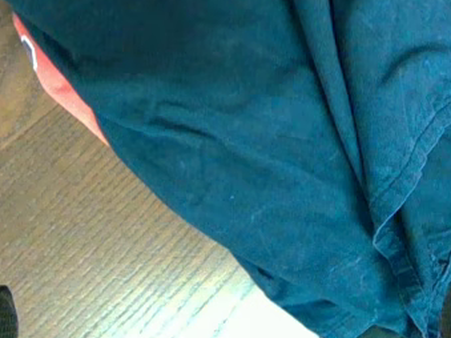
Prompt: The navy cloth garment seen at (318, 68), left of the hand or right of it?
Response: right

Prompt: How far ahead, along the approach direction, is the navy cloth garment seen at (318, 68) from the gripper fingers? Say it as you would aloud.
Response: fourteen centimetres

